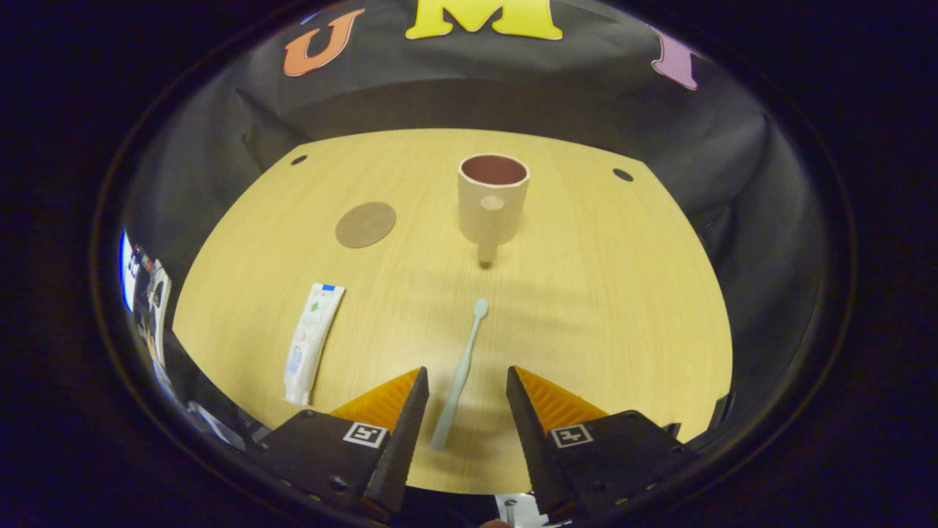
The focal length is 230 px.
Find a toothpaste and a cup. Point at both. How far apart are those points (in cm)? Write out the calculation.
Toothpaste: pixel (324, 299), depth ≈ 22.1 cm
Cup: pixel (493, 173), depth ≈ 27.6 cm
Difference in the image plane ≈ 25.9 cm
Depth difference = 27.6 - 22.1 = 5.5 cm
Straight-line distance = √(difference in the image plane² + depth difference²) = √(25.9² + 5.5²) = 26.5 cm
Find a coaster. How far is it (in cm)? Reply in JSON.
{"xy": [366, 222], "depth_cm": 30.4}
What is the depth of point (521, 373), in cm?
13.6
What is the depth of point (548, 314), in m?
0.235
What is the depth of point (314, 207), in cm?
33.1
